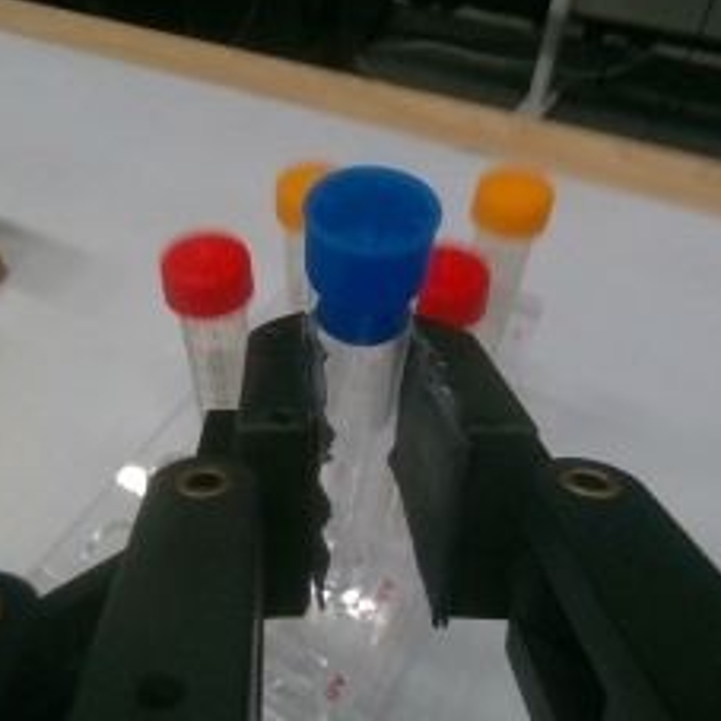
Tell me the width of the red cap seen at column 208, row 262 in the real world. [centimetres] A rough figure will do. Probably around 2 centimetres.
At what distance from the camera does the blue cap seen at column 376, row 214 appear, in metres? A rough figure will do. Maybe 0.07 metres.
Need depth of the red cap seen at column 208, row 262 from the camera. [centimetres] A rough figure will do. I'd estimate 16 centimetres.
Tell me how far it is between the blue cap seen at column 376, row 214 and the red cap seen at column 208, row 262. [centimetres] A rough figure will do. Around 9 centimetres.
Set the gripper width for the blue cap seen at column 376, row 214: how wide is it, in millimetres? I'd put it at 12 millimetres.
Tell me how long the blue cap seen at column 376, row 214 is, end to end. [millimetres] It comes to about 19 millimetres.
